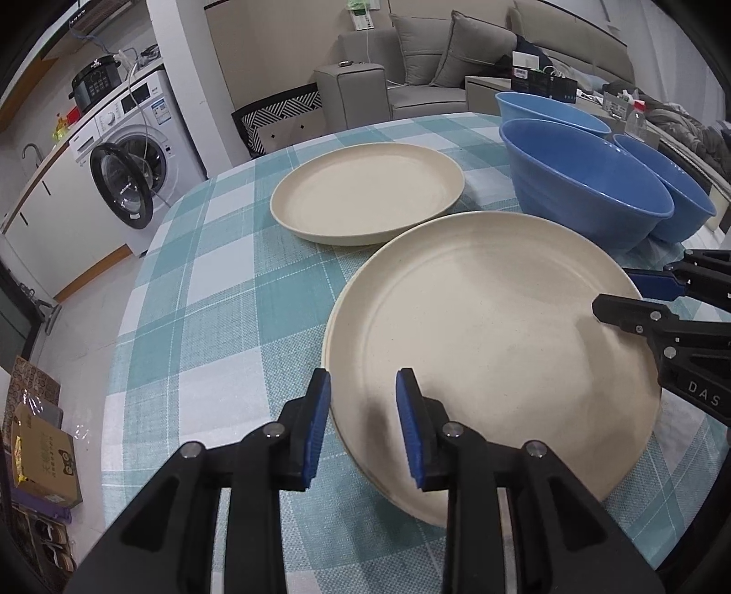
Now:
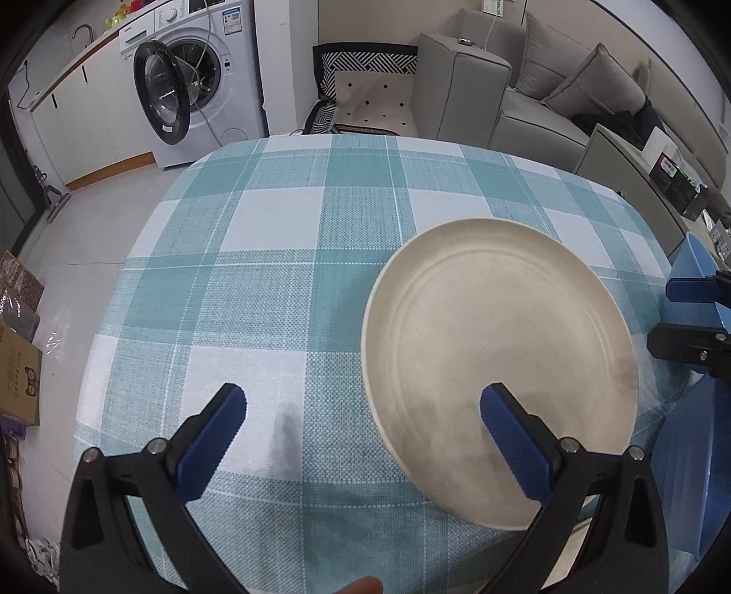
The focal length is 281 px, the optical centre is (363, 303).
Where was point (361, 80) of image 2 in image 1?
[280, 129]
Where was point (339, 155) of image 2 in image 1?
[261, 166]
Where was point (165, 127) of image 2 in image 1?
[132, 215]
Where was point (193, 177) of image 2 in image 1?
[178, 208]
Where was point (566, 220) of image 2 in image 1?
[413, 139]
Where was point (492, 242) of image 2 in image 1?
[344, 161]
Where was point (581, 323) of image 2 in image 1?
[414, 170]
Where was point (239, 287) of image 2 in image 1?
[218, 230]
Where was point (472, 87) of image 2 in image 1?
[360, 97]
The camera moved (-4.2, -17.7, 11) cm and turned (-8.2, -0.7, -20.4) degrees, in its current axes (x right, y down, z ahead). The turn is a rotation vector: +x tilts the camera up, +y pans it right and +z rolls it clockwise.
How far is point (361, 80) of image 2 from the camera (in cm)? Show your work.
In image 1: (280, 129)
Lens distortion: too large to triangulate
Depth by eye ≈ 116.9 cm
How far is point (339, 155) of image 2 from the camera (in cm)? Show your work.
In image 1: (261, 166)
Lens distortion: too large to triangulate
Depth by eye ≈ 26.3 cm
